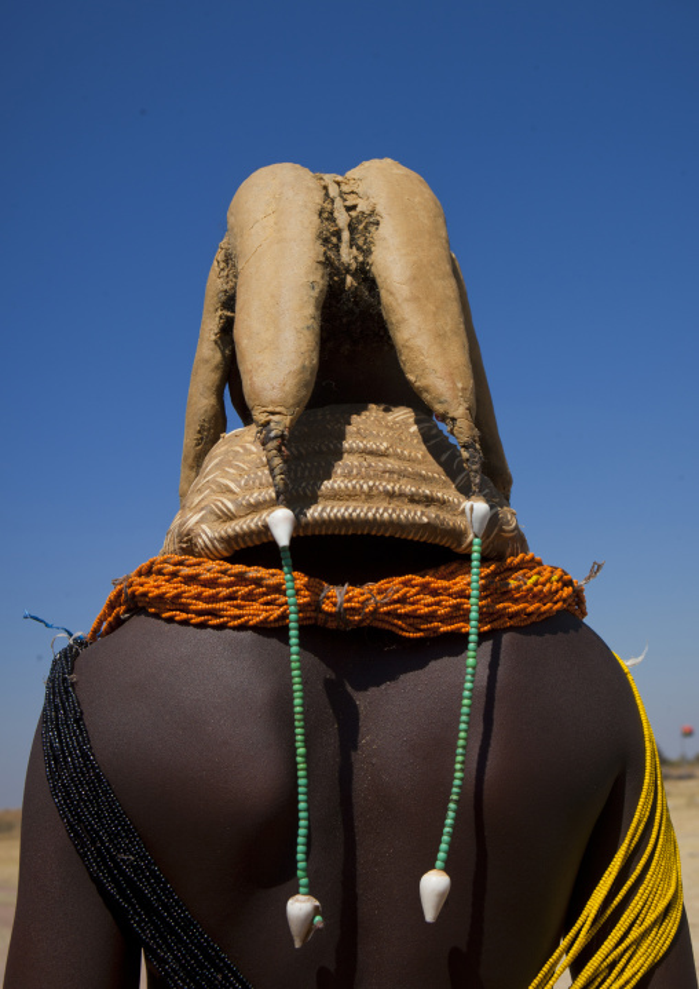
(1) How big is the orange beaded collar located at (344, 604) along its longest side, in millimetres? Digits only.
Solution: 292
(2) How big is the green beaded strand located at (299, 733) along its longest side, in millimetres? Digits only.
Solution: 220
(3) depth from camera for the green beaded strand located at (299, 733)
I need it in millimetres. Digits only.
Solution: 796
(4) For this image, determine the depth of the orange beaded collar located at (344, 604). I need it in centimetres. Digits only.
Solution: 82.7
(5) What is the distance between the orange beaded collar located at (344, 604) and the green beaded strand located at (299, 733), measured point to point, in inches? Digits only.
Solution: 3.3
